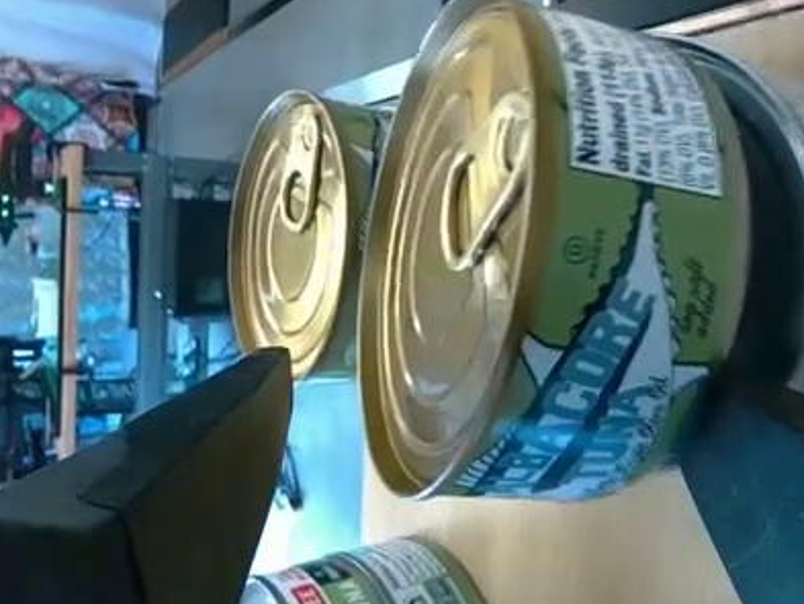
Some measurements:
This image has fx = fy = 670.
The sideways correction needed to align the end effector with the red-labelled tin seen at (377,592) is 2.5 cm to the left.
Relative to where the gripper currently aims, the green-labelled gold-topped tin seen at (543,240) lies 0.6 cm to the right and 2.9 cm up.
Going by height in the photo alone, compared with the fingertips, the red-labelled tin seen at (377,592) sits lower.
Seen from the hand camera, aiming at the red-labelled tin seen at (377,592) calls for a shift down.
